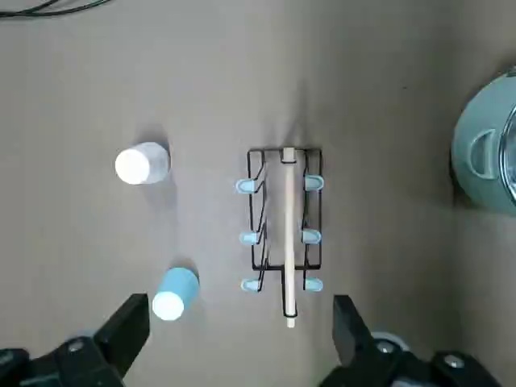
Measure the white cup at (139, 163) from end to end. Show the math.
Actual size ≈ 9.6 cm
Opposite edges: (115, 163), (169, 163)
Apparent size = 169 - 115 = 54 px
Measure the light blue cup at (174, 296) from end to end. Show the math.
Actual size ≈ 10.4 cm
Opposite edges: (163, 319), (188, 269)
Apparent size = sqrt((188 - 163)^2 + (319 - 269)^2) = 56 px
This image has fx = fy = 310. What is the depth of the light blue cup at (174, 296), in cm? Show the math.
Depth = focal length * actual size / apparent size = 310 * 10.4 / 56 = 57.6 cm
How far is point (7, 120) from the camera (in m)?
0.573
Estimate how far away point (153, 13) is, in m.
0.534
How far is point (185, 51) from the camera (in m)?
0.543
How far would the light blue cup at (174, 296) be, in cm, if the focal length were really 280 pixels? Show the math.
Depth = focal length * actual size / apparent size = 280 * 10.4 / 56 = 52.0 cm
